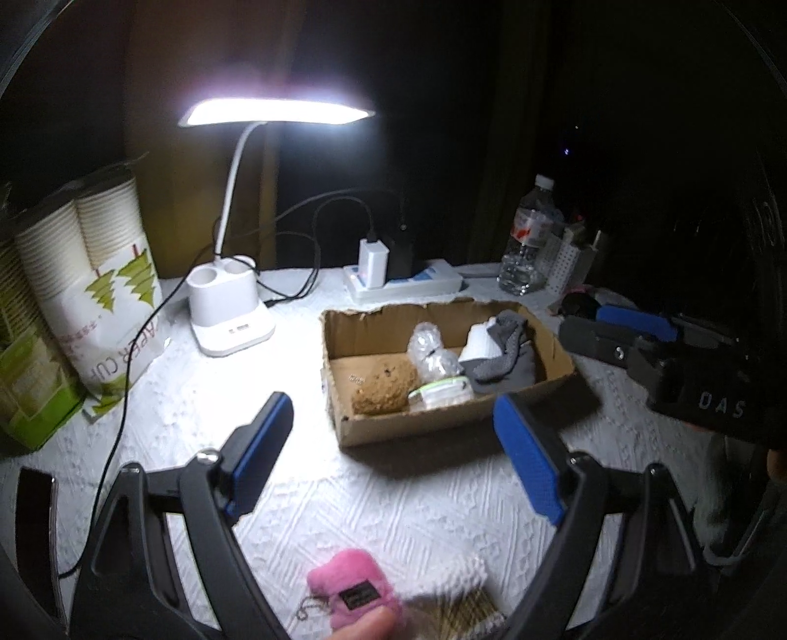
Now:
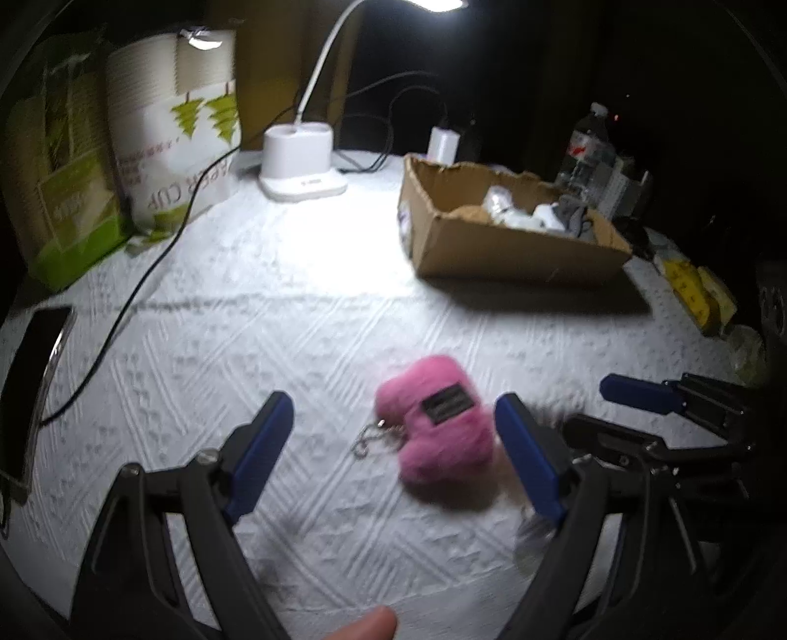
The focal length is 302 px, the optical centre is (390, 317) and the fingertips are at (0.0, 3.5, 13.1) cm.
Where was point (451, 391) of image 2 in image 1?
[361, 586]
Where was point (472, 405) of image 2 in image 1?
[378, 596]
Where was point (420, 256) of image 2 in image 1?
[339, 435]
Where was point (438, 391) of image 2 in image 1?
[351, 587]
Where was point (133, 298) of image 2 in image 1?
[104, 477]
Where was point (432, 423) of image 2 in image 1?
[348, 608]
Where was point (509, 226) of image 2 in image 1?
[426, 405]
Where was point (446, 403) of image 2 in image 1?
[357, 596]
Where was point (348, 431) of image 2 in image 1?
[291, 601]
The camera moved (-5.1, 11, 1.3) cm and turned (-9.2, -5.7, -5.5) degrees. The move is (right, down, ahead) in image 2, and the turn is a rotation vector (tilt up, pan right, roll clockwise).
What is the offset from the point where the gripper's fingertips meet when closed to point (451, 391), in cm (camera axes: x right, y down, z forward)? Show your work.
Same point in image 1: (361, 586)
Lens distortion: too large to triangulate
Depth by eye ≈ 15.0 cm
Right of the camera ≈ 3.2 cm
Down from the camera ≈ 3.8 cm
Offset = (right, down, depth) - fingertips = (3.2, 3.8, 15.0) - (0.0, 3.5, 13.1) = (3.2, 0.3, 1.9) cm
Between the fingers? no
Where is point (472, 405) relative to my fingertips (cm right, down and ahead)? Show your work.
Same point in image 1: (378, 596)
Lens distortion: too large to triangulate
Depth by eye ≈ 14.5 cm
Right of the camera ≈ 4.2 cm
Down from the camera ≈ 4.4 cm
Offset = (right, down, depth) - fingertips = (4.2, 4.4, 14.5) - (0.0, 3.5, 13.1) = (4.2, 0.9, 1.4) cm
Between the fingers? maybe
